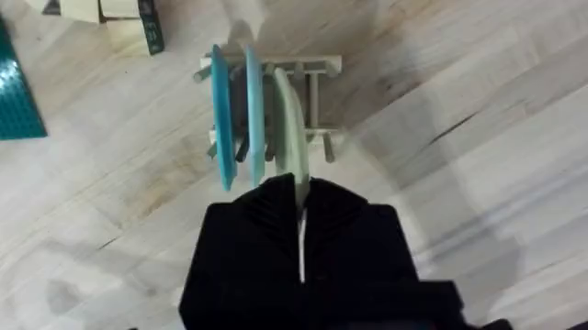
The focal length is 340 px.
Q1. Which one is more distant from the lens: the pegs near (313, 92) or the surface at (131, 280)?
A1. The surface at (131, 280), by depth.

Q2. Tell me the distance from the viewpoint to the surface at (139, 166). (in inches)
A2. Somewhere near 14.0in.

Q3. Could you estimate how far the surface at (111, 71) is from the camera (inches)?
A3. 12.5in from the camera.

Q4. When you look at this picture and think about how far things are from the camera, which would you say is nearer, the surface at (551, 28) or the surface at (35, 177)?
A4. The surface at (551, 28) is the nearer one.

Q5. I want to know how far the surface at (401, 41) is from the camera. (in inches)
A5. That's 12.0in.

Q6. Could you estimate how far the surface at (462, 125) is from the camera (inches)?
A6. The surface at (462, 125) sits about 13.3in away.

